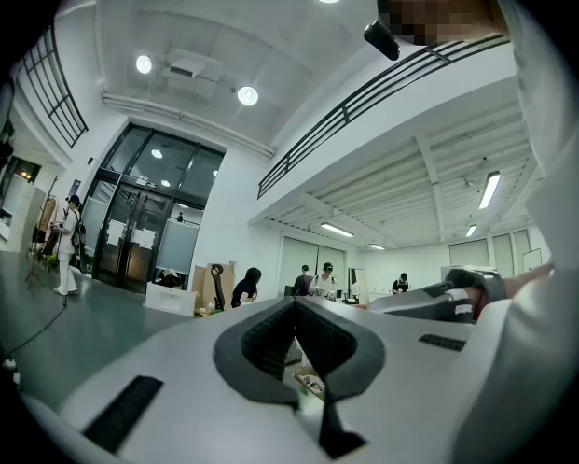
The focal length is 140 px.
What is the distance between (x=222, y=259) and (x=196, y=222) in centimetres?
124.9

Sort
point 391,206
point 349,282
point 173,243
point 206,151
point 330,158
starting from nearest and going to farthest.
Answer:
1. point 330,158
2. point 391,206
3. point 173,243
4. point 206,151
5. point 349,282

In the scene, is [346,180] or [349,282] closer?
[346,180]

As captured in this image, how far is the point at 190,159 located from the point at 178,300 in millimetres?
3853

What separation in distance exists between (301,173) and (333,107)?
1.82m

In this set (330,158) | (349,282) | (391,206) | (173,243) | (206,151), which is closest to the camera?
(330,158)

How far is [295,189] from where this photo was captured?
207.6 centimetres

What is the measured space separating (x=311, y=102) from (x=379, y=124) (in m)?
2.78

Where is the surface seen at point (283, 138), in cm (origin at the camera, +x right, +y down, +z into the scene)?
(-18.6, -289.4, 387.9)

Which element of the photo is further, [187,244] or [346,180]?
[187,244]

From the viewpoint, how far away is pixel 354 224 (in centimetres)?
342.4

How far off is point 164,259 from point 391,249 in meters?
8.06

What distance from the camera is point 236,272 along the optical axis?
350.7 cm

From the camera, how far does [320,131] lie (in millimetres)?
2119

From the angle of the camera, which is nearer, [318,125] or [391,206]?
[318,125]

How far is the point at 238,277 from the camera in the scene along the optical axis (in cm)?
350.9

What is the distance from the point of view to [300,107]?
2881 mm

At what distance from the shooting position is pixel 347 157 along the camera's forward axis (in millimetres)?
1360

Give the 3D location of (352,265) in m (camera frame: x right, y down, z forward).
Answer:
(2.993, 1.604, 6.227)

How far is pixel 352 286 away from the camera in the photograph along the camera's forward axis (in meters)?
5.42

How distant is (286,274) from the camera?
4462 millimetres

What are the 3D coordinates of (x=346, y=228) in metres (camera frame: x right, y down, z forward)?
(1.647, -0.105, 3.897)

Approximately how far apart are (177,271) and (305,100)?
5369mm
